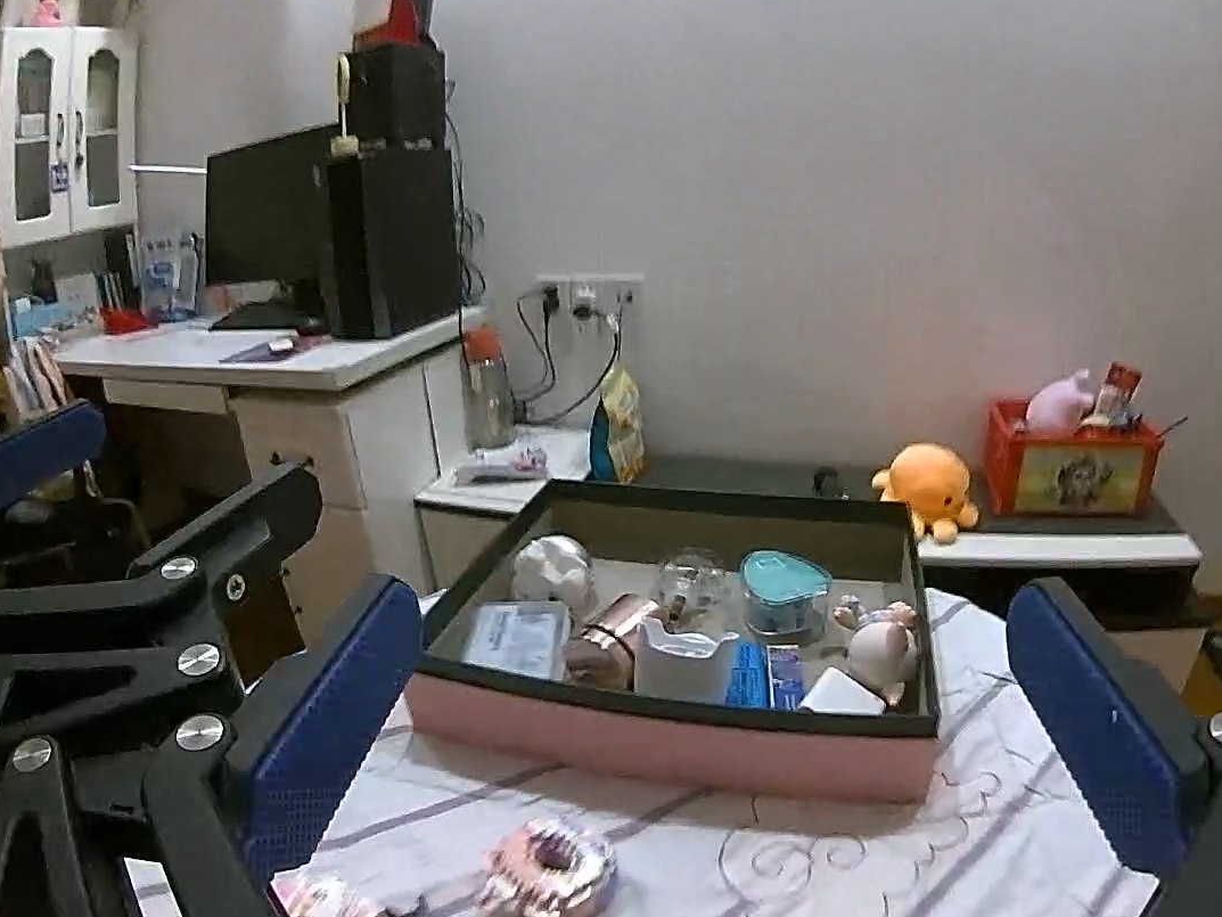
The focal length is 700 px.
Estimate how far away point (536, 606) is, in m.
0.410
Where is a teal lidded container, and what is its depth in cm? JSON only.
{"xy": [781, 589], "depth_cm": 43.0}
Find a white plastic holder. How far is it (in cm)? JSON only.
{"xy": [682, 656], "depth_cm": 34.4}
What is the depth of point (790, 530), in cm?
51.2
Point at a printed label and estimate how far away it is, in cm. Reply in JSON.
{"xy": [519, 635], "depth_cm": 38.4}
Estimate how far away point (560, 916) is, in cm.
22.2
